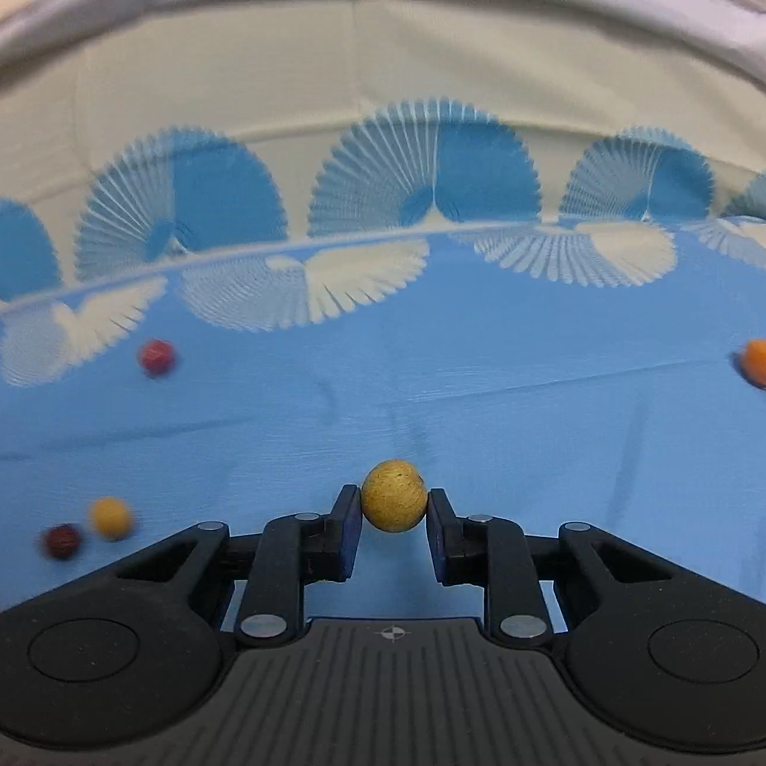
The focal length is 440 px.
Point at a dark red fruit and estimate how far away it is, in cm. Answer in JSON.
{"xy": [62, 541], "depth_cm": 19.9}
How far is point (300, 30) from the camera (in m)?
0.35
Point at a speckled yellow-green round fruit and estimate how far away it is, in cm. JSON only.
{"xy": [393, 488], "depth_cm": 13.1}
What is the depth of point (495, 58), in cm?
38.1
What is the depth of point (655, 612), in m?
0.05
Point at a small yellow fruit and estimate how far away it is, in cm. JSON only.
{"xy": [111, 517], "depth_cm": 21.0}
